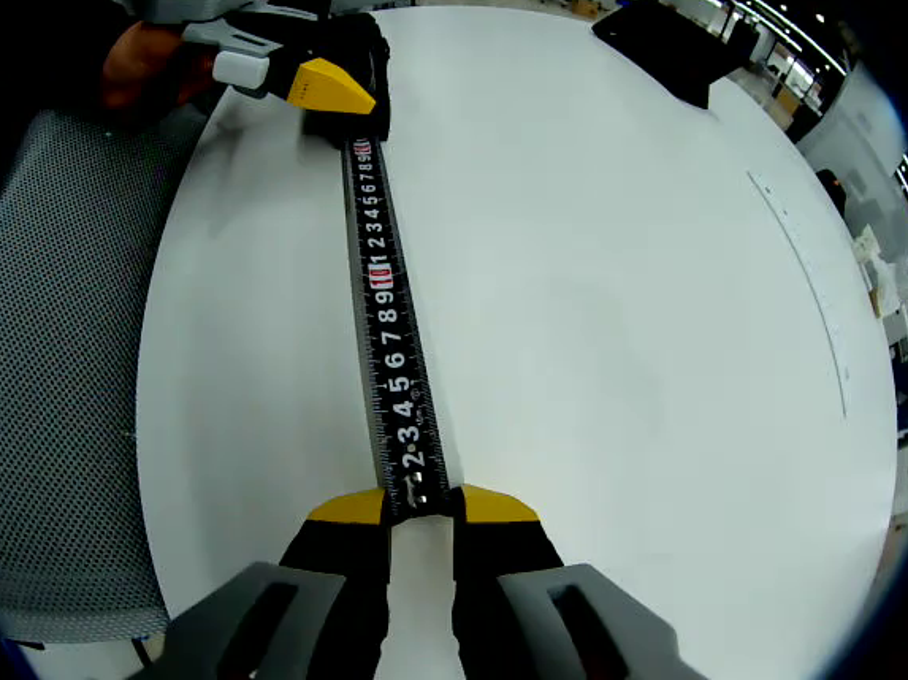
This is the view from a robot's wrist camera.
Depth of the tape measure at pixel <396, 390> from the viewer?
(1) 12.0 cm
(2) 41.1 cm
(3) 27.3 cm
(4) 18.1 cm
(1)
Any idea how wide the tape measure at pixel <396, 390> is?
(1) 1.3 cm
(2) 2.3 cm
(2)
